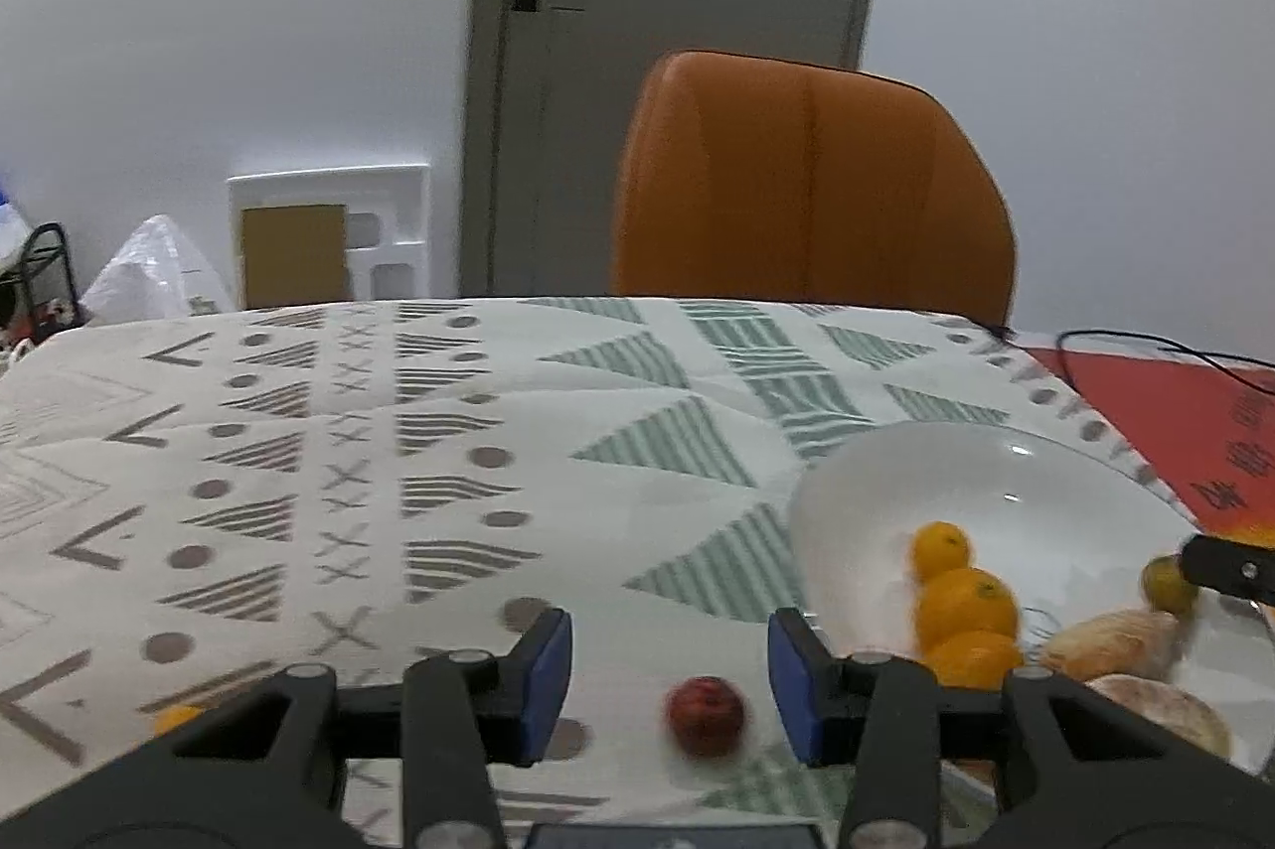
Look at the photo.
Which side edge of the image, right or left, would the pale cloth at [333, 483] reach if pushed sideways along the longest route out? right
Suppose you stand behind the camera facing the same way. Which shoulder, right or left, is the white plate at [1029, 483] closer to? right
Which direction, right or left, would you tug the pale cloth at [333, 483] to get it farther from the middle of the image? left
